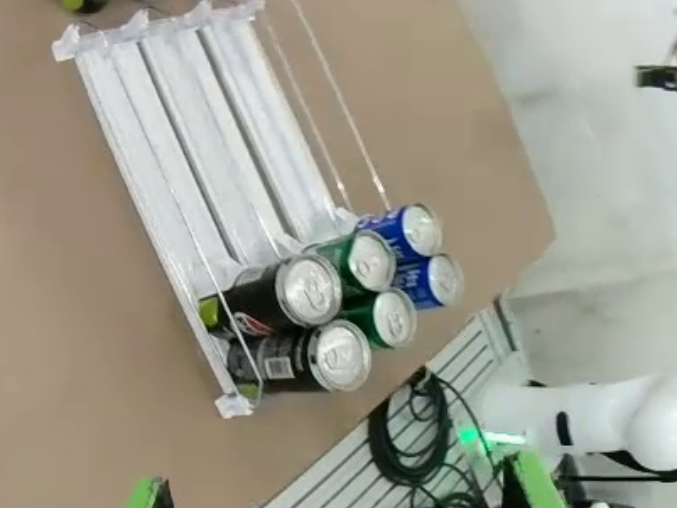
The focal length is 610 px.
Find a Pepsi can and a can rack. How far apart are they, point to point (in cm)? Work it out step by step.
Pepsi can: at (431, 282), depth ≈ 56.2 cm
Can rack: at (210, 144), depth ≈ 57.6 cm
Difference in the image plane ≈ 25.1 cm
Depth difference = 57.6 − 56.2 = 1.4 cm
Distance = √(difference in the image plane² + depth difference²) = √(25.1² + 1.4²) = 25.1 cm
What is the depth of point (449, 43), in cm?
90.3
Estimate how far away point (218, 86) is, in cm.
59.0
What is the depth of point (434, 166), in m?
0.82
